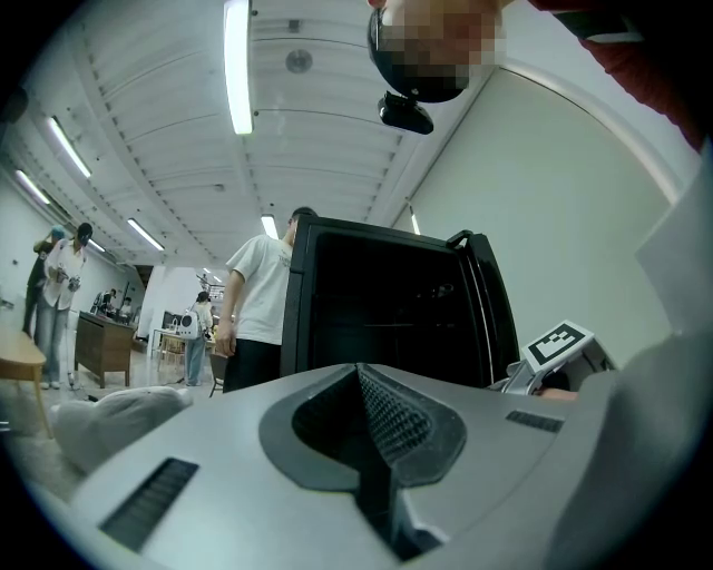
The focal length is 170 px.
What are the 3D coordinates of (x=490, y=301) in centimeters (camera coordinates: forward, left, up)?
(25.7, -24.9, -3.5)

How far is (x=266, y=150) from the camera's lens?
1881 millimetres

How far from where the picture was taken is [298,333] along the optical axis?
204mm

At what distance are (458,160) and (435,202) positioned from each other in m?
0.58

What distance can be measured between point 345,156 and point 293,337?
2665 millimetres

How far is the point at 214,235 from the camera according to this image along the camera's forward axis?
143.72 inches

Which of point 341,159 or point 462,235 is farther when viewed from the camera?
point 341,159

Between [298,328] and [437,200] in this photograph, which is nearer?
[298,328]

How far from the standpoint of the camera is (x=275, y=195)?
8.952ft

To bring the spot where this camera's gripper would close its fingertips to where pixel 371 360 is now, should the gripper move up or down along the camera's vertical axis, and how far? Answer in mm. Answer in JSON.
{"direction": "down", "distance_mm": 188}

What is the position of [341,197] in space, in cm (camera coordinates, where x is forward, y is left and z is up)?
(286.9, 24.5, 154.4)

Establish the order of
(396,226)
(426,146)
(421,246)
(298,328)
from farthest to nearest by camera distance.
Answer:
(396,226) → (426,146) → (421,246) → (298,328)

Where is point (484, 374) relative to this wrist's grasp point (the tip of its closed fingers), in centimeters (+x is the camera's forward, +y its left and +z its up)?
(12.6, -22.5, -11.5)

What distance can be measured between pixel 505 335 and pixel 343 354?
0.41 meters

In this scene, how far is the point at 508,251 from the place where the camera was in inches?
39.53

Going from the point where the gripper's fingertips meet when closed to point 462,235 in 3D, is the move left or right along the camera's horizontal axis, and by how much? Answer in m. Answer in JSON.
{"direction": "right", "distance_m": 0.238}

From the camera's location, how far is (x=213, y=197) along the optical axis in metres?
2.52

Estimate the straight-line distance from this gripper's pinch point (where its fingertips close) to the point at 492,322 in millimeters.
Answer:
273

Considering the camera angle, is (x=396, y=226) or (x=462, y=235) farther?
(x=396, y=226)

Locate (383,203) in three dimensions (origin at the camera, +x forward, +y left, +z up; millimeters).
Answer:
(2756, -506, 1382)

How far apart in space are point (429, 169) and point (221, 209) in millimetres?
3990

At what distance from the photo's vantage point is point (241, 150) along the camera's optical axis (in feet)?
5.82

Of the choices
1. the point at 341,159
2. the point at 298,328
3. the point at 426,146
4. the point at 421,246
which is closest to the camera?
the point at 298,328

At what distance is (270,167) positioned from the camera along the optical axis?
2.16m

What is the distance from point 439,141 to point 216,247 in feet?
18.96

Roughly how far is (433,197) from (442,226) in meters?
0.47

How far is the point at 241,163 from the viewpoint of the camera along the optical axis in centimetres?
195.3
